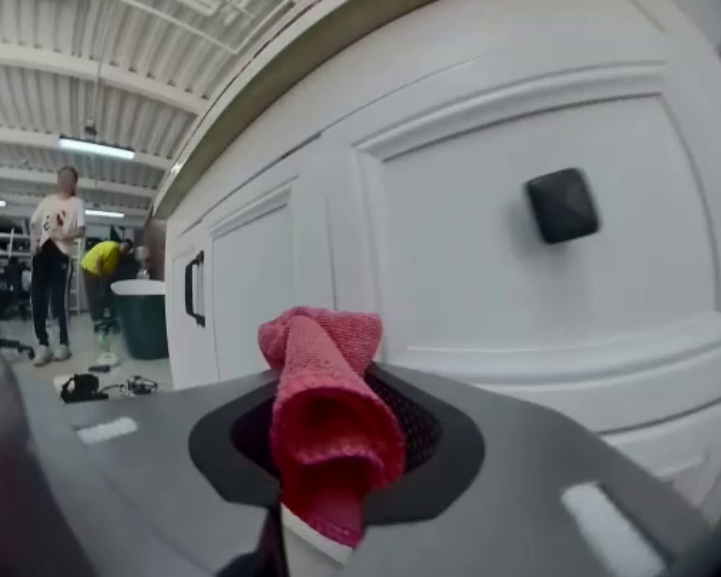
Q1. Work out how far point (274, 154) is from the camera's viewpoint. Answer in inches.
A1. 8.0 in

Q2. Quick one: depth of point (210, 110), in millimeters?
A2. 213 mm

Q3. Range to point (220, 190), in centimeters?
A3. 27.7 cm

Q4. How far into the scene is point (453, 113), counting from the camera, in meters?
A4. 0.109 m

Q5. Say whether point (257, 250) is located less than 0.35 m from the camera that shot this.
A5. yes

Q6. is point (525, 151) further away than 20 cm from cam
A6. no

